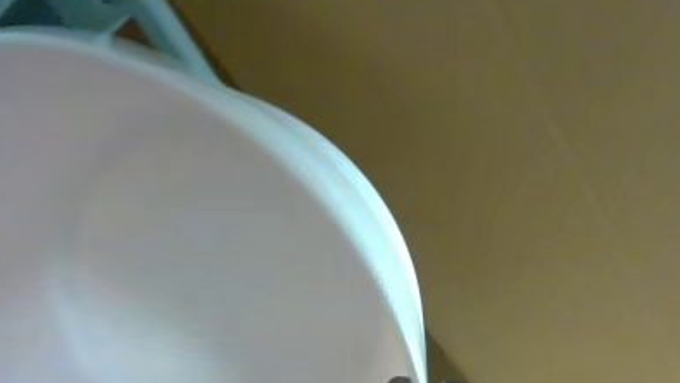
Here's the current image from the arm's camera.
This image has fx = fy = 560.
### Does the gap between the lens and the spot at pixel (199, 137) exceed 82 millimeters? Answer in JSON.
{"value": true}

### Does the gap between the lens and the spot at pixel (66, 356) exceed 82 millimeters? Answer in JSON.
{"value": true}

### Does the gap between the lens and the spot at pixel (206, 149) exceed 200 millimeters? Answer in JSON.
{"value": false}

